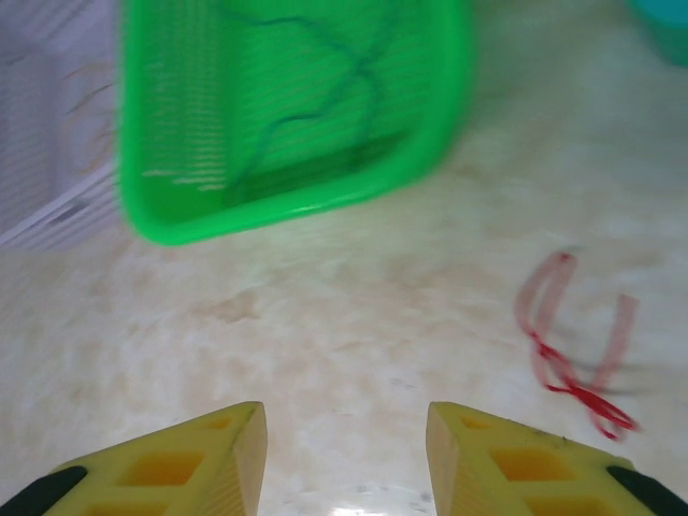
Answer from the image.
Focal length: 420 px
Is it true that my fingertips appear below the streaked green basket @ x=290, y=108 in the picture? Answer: Yes.
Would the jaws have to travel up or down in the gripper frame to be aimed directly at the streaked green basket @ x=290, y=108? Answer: Up.
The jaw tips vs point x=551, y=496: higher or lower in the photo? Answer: Higher.
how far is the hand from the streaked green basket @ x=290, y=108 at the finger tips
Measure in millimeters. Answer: 327 mm.
